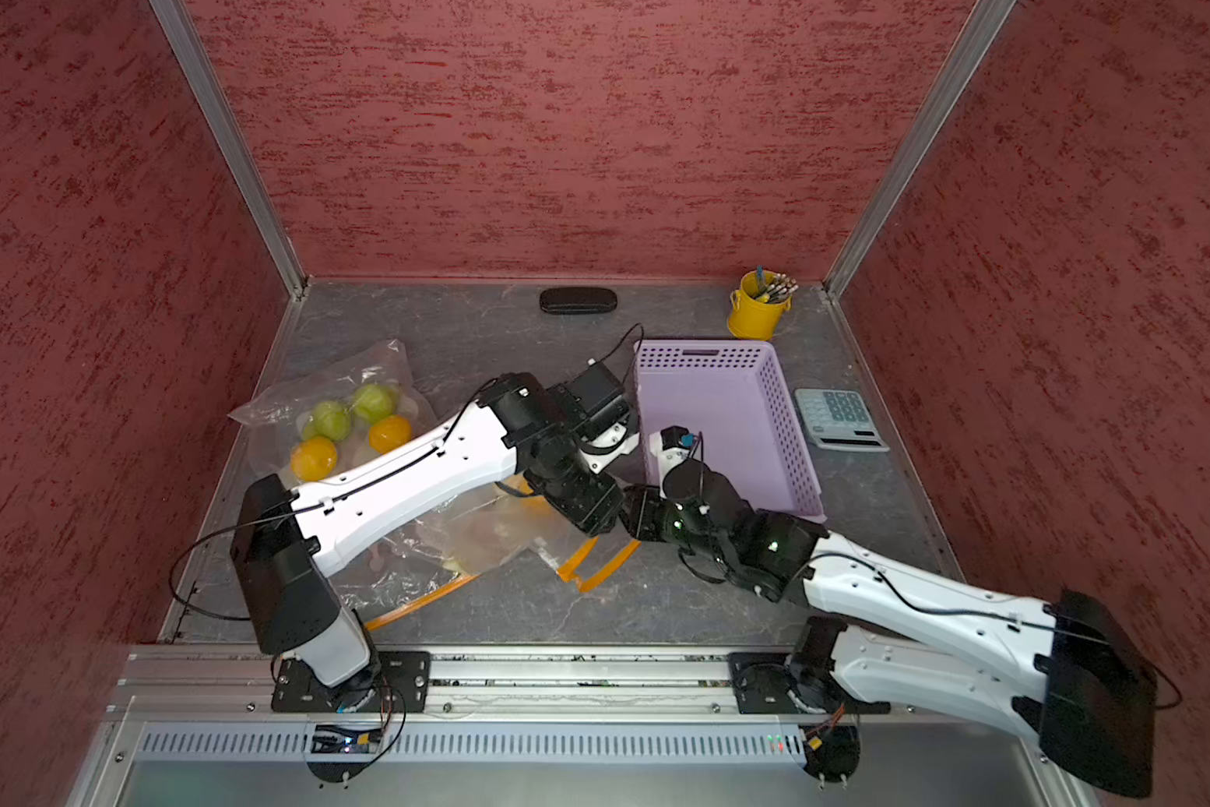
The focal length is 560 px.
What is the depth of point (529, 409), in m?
0.511
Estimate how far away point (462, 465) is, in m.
0.472
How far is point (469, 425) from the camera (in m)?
0.496
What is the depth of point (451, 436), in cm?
48.6
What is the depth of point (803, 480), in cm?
89.2
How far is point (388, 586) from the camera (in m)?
0.816
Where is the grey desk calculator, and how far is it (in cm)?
(835, 420), 99.8 cm
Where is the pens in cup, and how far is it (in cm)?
(772, 287), 99.4 cm
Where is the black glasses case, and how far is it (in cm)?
(555, 298), 118.5 cm
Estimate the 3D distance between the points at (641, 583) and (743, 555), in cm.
29.3
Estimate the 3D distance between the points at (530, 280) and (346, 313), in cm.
40.2
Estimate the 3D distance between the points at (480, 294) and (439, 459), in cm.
76.8
